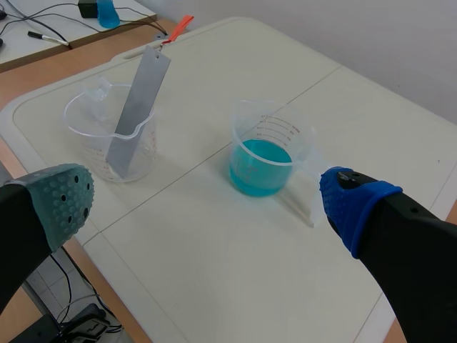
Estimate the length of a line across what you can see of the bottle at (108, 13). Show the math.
Actual size ≈ 6.0 cm
Edges: (98, 14), (116, 13)
Size in pixels = √((116 - 98)² + (14 - 13)²) = 18 px
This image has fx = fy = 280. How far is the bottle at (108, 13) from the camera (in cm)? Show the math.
Distance = focal length · actual size / size in pixels = 280 · 6.0 / 18 = 93.3 cm
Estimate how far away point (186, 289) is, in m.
0.276
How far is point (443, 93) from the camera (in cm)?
56.2
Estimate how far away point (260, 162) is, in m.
0.286
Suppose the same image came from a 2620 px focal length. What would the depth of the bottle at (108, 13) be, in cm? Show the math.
Distance = focal length · actual size / size in pixels = 2620 · 6.0 / 18 = 873.3 cm
